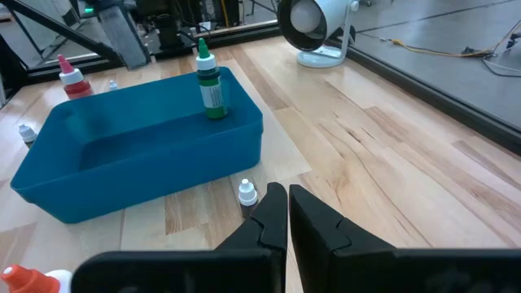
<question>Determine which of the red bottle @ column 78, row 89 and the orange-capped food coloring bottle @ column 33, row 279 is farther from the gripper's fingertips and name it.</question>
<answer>the red bottle</answer>
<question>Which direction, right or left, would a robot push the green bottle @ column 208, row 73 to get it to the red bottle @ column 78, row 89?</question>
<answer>left</answer>
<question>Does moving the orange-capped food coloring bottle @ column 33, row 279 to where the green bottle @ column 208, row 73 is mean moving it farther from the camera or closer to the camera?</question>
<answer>farther</answer>
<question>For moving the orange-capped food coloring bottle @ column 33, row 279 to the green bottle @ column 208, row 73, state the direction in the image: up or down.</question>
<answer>up</answer>
